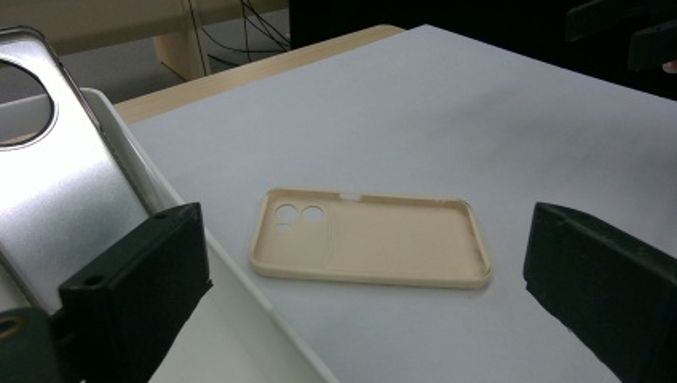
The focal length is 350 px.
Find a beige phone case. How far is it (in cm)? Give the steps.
Location: (332, 235)
Edges: (255, 231), (483, 245)
Size in the image = √((483 - 255)² + (245 - 231)²) = 228 px
Physical size ≈ 17.0 cm
Depth = focal length × physical size / size in the image = 350 × 17.0 / 228 = 26.1 cm
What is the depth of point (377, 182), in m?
0.312
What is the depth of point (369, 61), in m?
0.515
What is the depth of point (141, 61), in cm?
206.5
